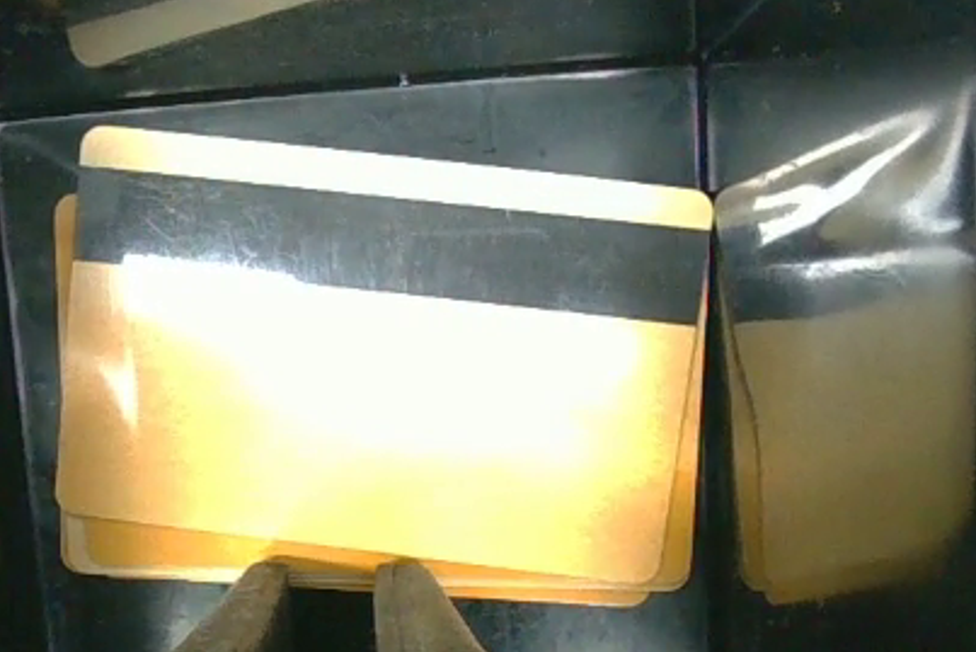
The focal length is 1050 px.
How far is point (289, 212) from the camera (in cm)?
13.7
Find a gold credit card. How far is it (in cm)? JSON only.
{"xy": [379, 350], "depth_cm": 14.0}
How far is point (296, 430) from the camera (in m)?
0.142
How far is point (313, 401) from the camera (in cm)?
14.1
